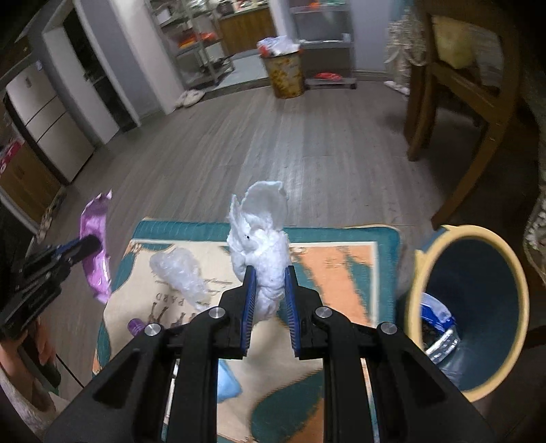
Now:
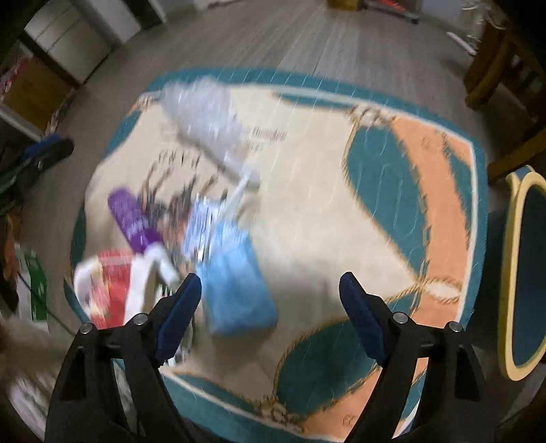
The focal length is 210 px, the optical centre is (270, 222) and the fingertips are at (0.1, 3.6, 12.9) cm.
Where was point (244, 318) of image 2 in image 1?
[220, 390]
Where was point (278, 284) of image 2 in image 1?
[237, 370]
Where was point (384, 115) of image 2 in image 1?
[296, 251]
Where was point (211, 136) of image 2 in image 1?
[186, 291]
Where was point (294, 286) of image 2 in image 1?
[247, 371]
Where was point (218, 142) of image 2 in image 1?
[191, 295]
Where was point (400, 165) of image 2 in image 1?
[307, 288]
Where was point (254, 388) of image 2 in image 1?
[238, 433]
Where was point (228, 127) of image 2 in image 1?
[195, 285]
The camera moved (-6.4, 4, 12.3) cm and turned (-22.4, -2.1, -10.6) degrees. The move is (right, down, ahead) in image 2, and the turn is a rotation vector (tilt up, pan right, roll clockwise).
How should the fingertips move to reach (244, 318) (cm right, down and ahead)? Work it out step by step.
In image 1: (220, 390)
Lens distortion: too large to triangulate
Depth by eye ≈ 13.0 cm
Right of the camera ≈ -1.8 cm
Down from the camera ≈ 6.4 cm
From the fingertips = (right, down, depth) - fingertips = (-1.8, 6.4, 13.0) - (0.1, 3.6, 12.9) = (-1.9, 2.8, 0.1) cm
Would closing now pinch that exact spot? no
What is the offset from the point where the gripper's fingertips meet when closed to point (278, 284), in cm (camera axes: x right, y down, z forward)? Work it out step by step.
In image 1: (237, 370)
Lens distortion: too large to triangulate
Depth by eye ≈ 15.8 cm
Right of the camera = (x - centre x) * depth / focal length = (278 - 270) * 15.8 / 210 = 0.6 cm
Down from the camera = (y - centre y) * depth / focal length = (284 - 222) * 15.8 / 210 = 4.7 cm
From the fingertips = (right, down, depth) - fingertips = (0.6, 4.7, 15.8) - (0.1, 3.6, 12.9) = (0.5, 1.1, 2.9) cm
Would closing now pinch that exact spot? no
